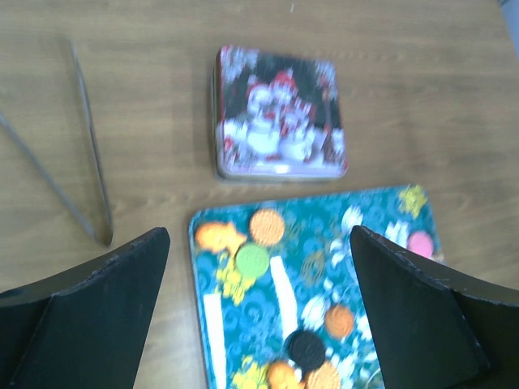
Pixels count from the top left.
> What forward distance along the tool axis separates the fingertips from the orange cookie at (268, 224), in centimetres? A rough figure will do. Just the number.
15
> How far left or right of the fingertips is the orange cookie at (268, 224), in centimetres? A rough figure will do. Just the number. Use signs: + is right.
1
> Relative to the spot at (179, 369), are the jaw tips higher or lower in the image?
higher
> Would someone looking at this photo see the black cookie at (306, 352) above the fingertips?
no
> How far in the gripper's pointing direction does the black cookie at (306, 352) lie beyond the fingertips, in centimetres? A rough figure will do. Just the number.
2
